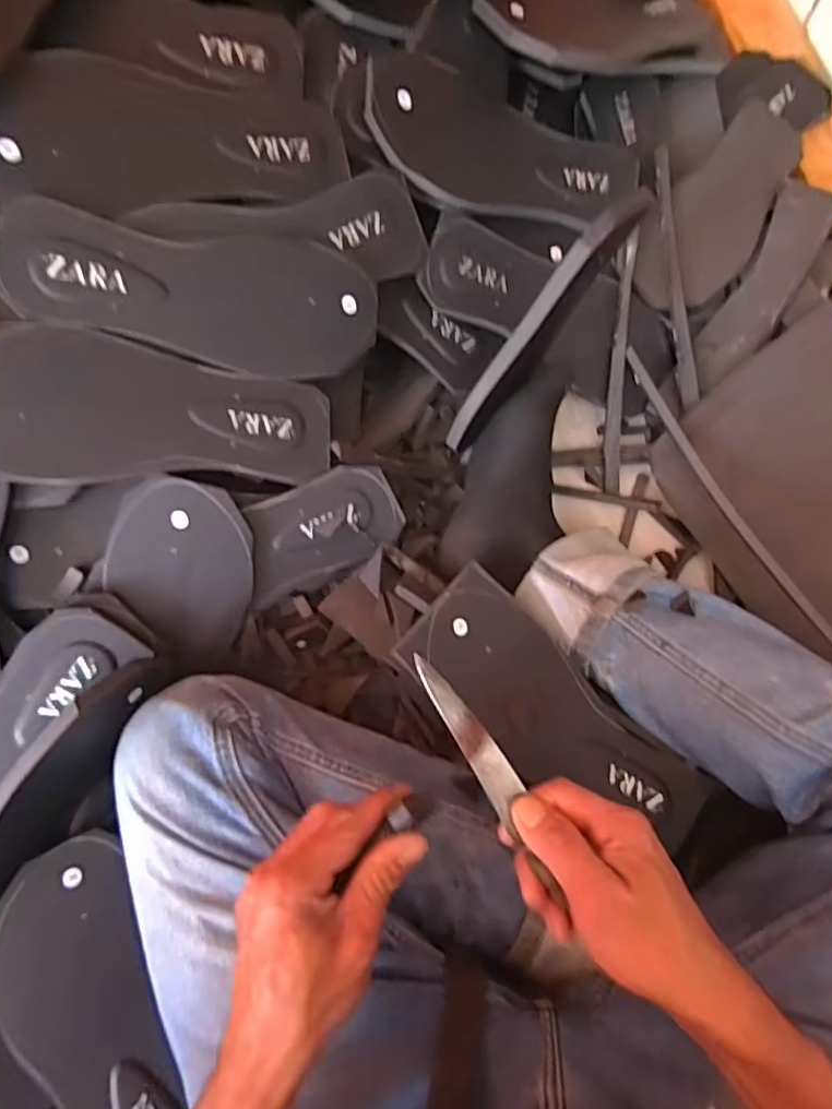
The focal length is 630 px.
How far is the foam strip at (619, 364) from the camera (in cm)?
58.5
